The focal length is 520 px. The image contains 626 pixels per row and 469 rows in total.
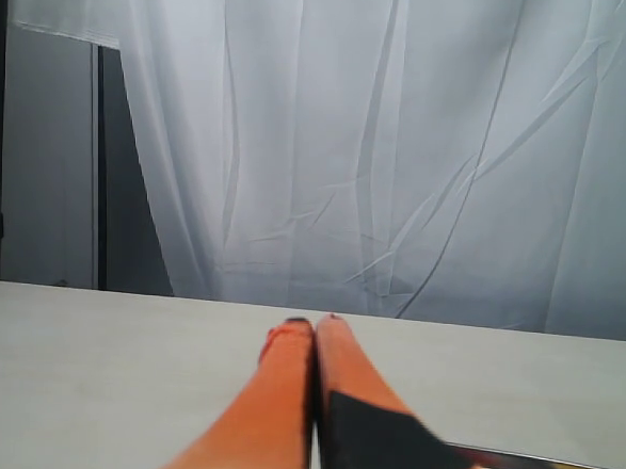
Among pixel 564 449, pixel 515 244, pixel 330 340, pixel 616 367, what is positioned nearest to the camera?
pixel 330 340

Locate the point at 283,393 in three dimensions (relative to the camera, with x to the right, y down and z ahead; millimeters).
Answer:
(-5, 25, 84)

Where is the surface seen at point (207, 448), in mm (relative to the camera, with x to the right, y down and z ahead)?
(-14, 28, 70)

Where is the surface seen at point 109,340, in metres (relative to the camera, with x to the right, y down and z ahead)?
(-0.225, 0.117, 0.586)

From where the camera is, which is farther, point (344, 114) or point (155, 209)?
point (155, 209)

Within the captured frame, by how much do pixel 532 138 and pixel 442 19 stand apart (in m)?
0.210

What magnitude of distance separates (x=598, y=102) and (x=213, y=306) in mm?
595

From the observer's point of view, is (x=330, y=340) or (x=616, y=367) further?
(x=616, y=367)

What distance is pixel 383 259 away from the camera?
800 mm

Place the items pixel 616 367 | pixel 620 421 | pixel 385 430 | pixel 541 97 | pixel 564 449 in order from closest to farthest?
pixel 385 430
pixel 564 449
pixel 620 421
pixel 616 367
pixel 541 97

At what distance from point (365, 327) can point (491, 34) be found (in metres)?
0.427

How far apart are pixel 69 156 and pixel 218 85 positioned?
0.458 meters

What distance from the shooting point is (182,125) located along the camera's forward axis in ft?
2.479

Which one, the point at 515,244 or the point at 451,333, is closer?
the point at 451,333

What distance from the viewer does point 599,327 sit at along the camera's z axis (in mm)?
830

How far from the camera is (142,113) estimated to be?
0.776m

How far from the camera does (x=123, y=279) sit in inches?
43.46

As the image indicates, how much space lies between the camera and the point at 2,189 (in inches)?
28.90

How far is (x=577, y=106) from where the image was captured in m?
0.732

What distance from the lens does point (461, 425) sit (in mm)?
515

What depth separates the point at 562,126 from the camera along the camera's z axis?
0.741 m

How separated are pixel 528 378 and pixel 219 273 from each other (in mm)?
452

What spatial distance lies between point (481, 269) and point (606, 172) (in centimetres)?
22.0
